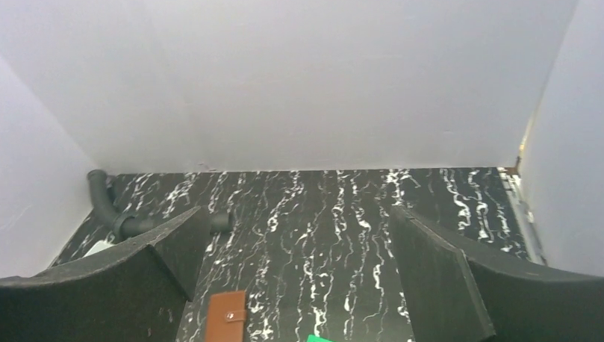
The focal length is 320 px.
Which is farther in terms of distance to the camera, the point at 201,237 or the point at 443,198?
the point at 443,198

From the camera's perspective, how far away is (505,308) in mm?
65

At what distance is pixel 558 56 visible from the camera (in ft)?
1.887

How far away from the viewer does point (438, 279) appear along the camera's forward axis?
9.6 centimetres

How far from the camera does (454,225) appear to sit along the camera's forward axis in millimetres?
693

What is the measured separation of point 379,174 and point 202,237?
29.03 inches

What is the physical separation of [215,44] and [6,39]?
1.660 ft

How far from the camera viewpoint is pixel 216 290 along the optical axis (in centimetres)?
68.7

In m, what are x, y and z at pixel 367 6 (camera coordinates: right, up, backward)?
(0.119, 0.298, -0.582)

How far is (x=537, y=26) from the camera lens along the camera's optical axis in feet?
1.820

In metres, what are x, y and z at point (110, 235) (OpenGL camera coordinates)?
(-0.501, -0.169, -0.844)

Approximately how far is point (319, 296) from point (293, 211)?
0.225 metres

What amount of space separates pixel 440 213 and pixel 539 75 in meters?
0.333

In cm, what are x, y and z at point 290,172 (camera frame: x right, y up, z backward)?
(-3.1, -0.3, -90.0)

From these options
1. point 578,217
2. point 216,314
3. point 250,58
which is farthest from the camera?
point 250,58

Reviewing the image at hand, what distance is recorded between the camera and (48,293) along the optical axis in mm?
56

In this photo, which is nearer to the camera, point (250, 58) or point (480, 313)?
point (480, 313)

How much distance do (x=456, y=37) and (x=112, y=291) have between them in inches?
26.54

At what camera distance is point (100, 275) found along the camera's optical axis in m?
0.073

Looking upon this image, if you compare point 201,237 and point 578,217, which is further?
point 578,217

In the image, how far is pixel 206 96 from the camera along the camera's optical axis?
78.2 centimetres

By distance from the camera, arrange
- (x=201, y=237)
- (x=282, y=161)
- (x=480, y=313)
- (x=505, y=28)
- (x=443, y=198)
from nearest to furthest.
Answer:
(x=480, y=313) < (x=201, y=237) < (x=505, y=28) < (x=443, y=198) < (x=282, y=161)

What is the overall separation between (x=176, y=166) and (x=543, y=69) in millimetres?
934
